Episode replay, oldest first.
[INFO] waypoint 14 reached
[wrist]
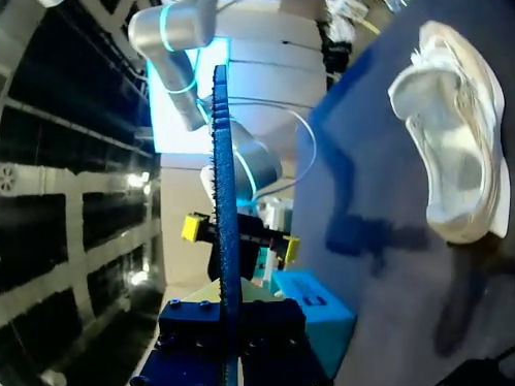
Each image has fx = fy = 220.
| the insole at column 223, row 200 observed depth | 0.08 meters |
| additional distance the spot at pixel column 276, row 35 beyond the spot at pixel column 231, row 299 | 2.14 meters |
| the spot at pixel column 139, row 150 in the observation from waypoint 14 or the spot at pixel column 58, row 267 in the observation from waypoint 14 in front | the spot at pixel column 58, row 267 in the observation from waypoint 14 |
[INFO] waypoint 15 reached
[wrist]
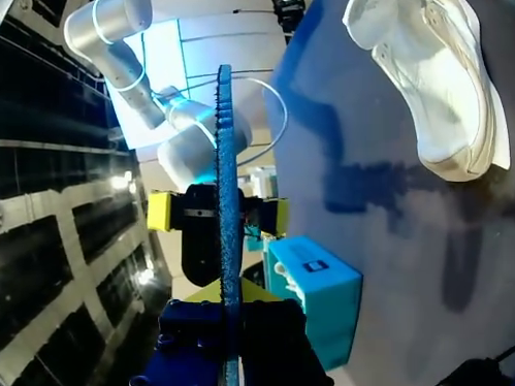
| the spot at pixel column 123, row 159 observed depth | 4.82 meters |
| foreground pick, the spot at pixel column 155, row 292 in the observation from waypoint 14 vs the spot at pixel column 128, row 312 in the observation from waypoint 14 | the spot at pixel column 128, row 312 in the observation from waypoint 14 |
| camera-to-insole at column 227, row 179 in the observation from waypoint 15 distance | 0.08 meters |
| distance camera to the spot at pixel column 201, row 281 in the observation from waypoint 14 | 2.66 meters |
